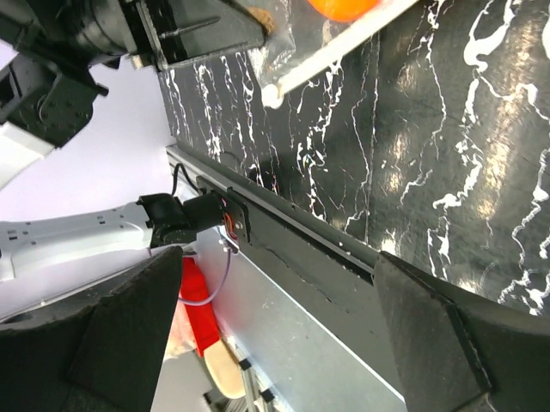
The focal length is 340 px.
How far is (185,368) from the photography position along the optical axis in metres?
2.391

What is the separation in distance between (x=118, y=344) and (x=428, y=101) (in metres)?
0.234

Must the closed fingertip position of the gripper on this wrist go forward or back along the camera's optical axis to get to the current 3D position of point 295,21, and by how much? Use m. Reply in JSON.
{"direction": "forward", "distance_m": 0.075}

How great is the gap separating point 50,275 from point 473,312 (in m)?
0.929

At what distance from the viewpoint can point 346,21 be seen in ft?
0.662

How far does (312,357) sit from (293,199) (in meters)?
0.269

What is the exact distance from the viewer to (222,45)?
246 millimetres

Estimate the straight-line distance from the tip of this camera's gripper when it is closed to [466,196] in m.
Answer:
0.159

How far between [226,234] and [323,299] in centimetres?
29.0

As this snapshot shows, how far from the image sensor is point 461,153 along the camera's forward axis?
0.226 metres

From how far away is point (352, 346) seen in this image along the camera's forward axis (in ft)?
1.352

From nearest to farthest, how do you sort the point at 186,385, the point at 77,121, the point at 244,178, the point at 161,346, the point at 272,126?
the point at 161,346, the point at 77,121, the point at 272,126, the point at 244,178, the point at 186,385

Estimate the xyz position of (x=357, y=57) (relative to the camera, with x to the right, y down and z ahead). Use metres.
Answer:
(0.064, -0.124, 0.271)

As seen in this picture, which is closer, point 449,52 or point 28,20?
point 449,52

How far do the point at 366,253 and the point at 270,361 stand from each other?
47.6cm

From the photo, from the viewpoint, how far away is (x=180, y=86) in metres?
0.619

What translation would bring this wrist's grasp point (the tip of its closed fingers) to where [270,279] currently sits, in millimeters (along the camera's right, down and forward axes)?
(-12, 97, 412)

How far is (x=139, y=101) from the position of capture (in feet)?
2.515

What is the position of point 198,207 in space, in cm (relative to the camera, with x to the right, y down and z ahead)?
(-14.0, -0.4, 58.6)

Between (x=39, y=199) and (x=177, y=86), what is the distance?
0.408 m

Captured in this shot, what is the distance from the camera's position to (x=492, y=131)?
0.205 m

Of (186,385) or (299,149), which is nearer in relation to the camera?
(299,149)

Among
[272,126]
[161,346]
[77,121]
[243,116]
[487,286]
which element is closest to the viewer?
[161,346]

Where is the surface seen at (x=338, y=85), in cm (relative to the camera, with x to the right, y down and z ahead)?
(5.3, -11.0, 29.8)

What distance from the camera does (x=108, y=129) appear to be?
754 mm

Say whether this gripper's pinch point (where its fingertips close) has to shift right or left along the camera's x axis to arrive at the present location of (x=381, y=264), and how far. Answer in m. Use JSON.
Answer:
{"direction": "right", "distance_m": 0.044}

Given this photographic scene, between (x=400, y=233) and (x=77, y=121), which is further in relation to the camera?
(x=77, y=121)
